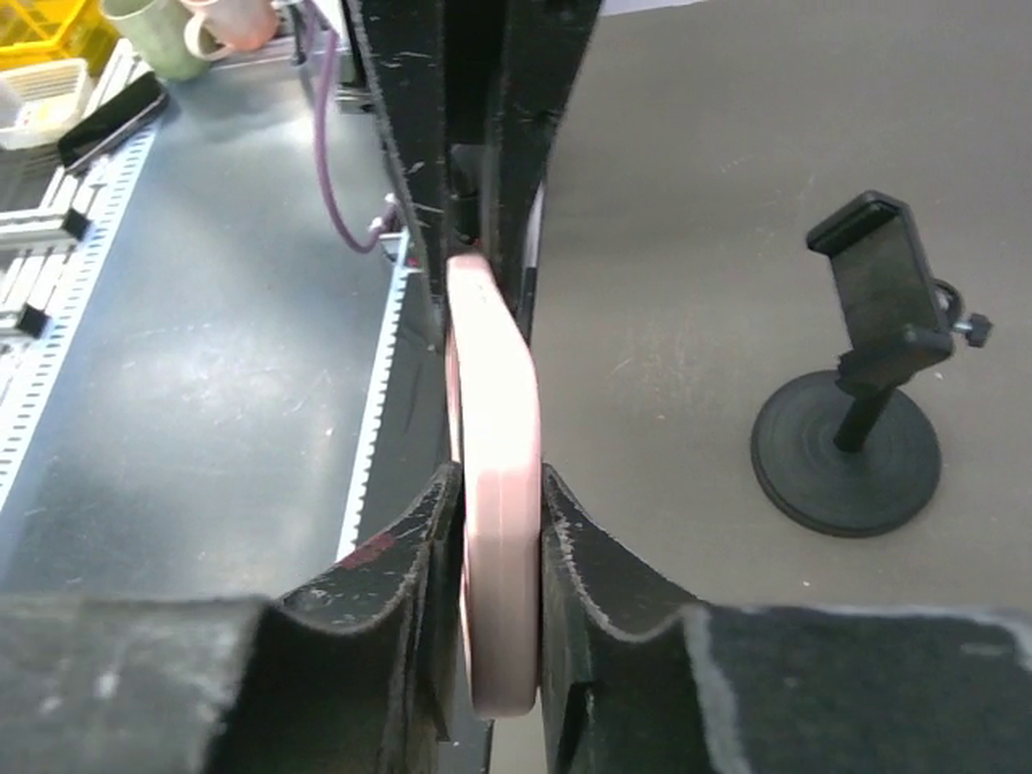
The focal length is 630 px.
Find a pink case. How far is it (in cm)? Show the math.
Position in the image: (489, 366)
Endpoints: (467, 486), (539, 483)
Size in the image = √((539 - 467)² + (486 - 483)²) = 72 px
Physical size ≈ 1.2 cm
Distance = focal length × physical size / size in the image = 630 × 1.2 / 72 = 10.5 cm
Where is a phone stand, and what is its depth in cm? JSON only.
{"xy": [847, 458], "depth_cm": 39.7}
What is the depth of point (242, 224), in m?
0.630
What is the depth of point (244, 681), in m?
0.032
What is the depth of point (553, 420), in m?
0.474
